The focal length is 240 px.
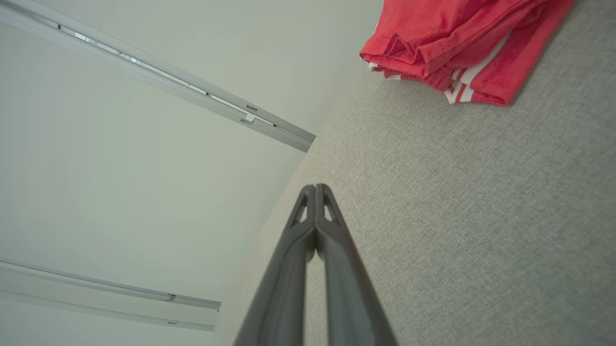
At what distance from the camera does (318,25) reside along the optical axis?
2.165 feet

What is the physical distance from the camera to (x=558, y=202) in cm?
12.5

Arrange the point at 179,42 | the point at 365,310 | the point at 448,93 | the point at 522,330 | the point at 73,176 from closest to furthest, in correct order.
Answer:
the point at 365,310, the point at 522,330, the point at 448,93, the point at 179,42, the point at 73,176

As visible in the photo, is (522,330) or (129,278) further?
(129,278)

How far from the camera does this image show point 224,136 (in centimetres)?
78.9

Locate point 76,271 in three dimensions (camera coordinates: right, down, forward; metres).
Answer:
(-0.990, 0.422, 0.971)

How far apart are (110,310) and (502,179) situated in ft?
4.611

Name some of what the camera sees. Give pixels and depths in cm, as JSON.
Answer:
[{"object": "garment", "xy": [461, 43], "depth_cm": 15.6}]

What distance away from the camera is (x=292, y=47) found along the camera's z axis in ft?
2.235

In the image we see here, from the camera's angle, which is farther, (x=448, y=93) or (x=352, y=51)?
(x=352, y=51)

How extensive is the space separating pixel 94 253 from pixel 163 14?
0.965 m

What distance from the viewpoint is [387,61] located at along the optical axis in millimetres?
209

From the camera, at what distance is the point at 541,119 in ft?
0.469

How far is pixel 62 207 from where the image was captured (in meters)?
0.820

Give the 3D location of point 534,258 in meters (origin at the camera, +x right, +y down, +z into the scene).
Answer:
(0.125, 0.047, 0.126)

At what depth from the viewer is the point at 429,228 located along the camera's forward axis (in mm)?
182

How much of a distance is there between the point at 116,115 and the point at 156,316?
0.917 m

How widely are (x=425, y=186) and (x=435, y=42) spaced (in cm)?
10.8
